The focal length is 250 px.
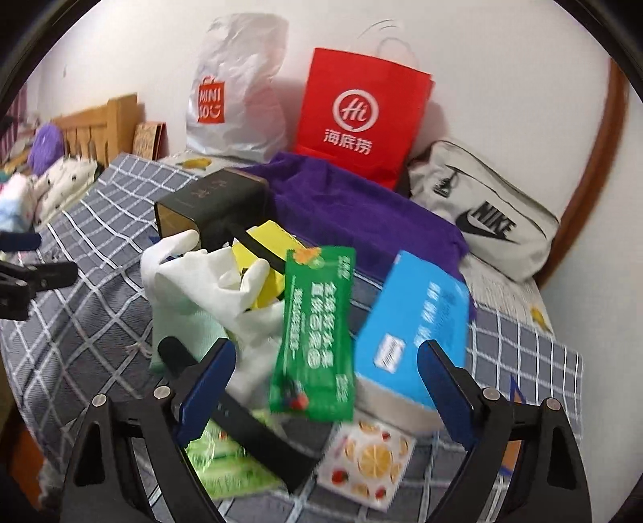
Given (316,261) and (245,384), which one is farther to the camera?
(316,261)

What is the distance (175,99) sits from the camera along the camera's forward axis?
54.8 cm

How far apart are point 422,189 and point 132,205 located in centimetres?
50.9

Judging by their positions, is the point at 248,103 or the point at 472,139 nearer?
the point at 248,103

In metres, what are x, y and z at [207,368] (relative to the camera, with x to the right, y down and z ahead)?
(-0.044, 0.035, 0.080)

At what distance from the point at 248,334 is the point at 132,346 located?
11.2cm

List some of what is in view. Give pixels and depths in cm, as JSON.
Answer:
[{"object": "strap", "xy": [257, 427], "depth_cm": 11.8}, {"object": "green pack", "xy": [316, 334], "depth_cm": 15.7}]

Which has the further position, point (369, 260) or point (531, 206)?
point (531, 206)

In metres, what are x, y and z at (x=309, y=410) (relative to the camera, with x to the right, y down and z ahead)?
(-0.011, 0.083, 0.134)

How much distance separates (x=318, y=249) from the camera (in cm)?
19.2

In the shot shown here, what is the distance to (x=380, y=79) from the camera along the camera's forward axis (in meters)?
0.331

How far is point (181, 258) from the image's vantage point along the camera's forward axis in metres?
0.146

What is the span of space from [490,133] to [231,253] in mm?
595

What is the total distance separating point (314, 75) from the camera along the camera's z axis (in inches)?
14.34

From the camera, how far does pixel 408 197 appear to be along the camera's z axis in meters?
0.498

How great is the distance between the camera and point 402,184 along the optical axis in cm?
48.6

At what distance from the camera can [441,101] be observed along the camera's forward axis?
0.412 metres

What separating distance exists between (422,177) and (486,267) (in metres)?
0.213
